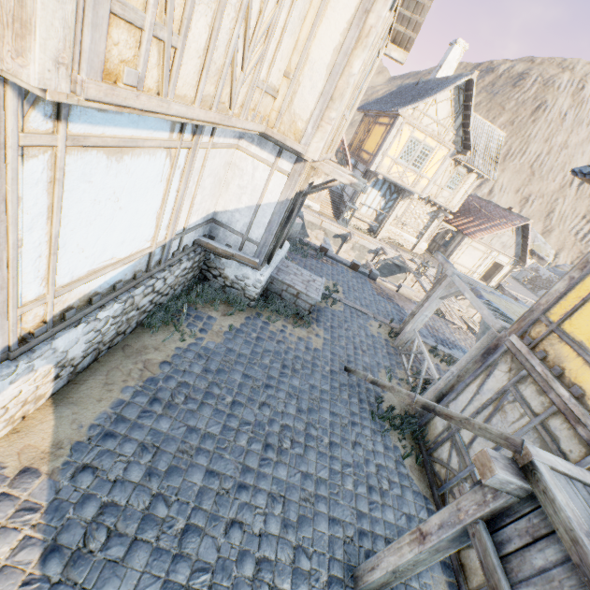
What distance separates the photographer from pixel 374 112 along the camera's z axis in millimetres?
19795

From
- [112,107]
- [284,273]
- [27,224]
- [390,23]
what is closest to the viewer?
[112,107]

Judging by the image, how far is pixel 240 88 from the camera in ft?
13.0

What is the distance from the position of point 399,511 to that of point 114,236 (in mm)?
6328

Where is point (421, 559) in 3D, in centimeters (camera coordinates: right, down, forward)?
(141, 296, 336)

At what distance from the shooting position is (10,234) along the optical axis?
8.62ft

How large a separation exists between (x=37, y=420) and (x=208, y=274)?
15.1 feet

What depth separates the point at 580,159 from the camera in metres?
67.0

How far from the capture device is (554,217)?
193ft

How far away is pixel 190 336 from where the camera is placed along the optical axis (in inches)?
243

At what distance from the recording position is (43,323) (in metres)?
3.61

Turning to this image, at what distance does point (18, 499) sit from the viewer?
3.26 metres

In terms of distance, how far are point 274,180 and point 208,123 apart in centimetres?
296

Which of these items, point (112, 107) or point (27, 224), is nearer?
point (112, 107)

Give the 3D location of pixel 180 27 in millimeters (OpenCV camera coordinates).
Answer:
(-959, -2245, 2499)

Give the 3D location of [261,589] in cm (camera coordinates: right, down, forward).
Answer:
(-40, 349, 356)

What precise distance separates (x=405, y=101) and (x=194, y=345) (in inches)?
757

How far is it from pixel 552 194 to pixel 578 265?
7762cm

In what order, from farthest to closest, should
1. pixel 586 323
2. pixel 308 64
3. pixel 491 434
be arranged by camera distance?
pixel 308 64 → pixel 586 323 → pixel 491 434

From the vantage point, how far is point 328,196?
71.9 feet

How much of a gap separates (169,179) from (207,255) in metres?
3.08

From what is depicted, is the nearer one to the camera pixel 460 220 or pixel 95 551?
pixel 95 551

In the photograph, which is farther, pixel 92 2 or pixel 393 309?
pixel 393 309
